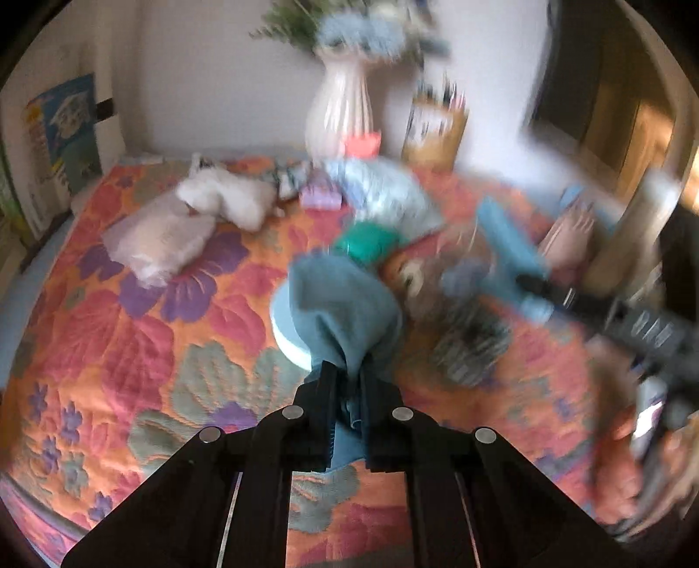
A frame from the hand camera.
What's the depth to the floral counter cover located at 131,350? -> It's about 131 mm away.
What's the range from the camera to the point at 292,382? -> About 144 mm from the camera.
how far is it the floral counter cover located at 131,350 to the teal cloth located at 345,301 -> roughly 145 mm
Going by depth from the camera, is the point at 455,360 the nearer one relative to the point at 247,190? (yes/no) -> yes
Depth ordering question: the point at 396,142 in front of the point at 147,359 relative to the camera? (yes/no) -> no
